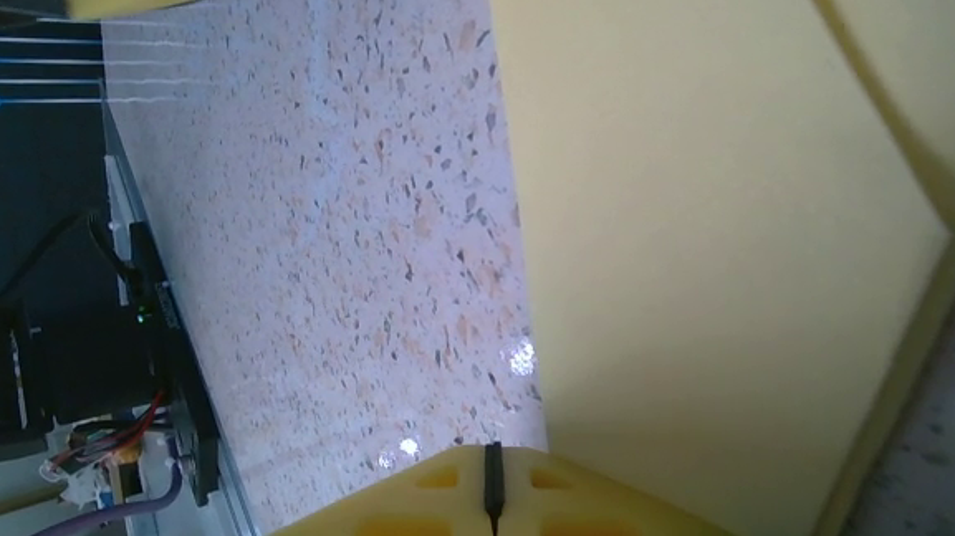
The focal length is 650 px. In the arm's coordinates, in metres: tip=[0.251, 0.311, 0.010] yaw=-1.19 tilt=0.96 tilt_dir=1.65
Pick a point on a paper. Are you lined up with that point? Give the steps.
Paper: pixel (702, 169)
Where the gripper would land if lowered straight down: (532, 467)
Gap right in the picture ≈ 0.028 m
Gap up in the picture ≈ 0.047 m
Picture right, in the arm's axes = (cos(yaw), sin(yaw)) = (cos(-1.19), sin(-1.19)) = (0.372, -0.928)
Picture up, in the arm's axes = (-sin(yaw), cos(yaw)) = (0.928, 0.372)
Move = gap right × picture right + gap up × picture up = 0.028 × (0.372, -0.928) + 0.047 × (0.928, 0.372) = (0.054, -0.009) m
Target = tip + move = (0.251, 0.311) + (0.054, -0.009) = (0.305, 0.302) m
Distance to move = √(0.054² + (-0.009)²) = 0.055 m
Lined up (within 0.02 m)? 0.055 ≥ 0.02, so no
